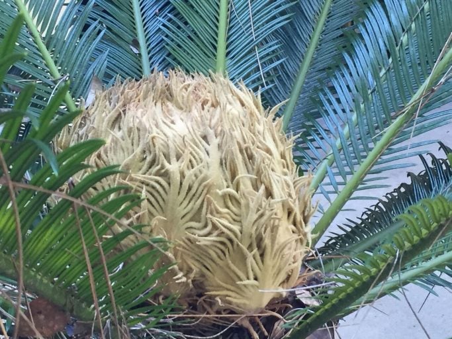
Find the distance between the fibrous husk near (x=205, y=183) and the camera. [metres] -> The fibrous husk near (x=205, y=183) sits about 1.087 m away.
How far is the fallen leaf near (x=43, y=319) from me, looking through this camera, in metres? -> That's 0.973 m.
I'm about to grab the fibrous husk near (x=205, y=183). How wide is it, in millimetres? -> About 372 mm.
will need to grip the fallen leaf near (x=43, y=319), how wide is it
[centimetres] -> Somewhere near 6.1 cm.
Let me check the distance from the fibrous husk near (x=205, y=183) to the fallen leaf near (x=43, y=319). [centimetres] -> Just about 28.2 cm.
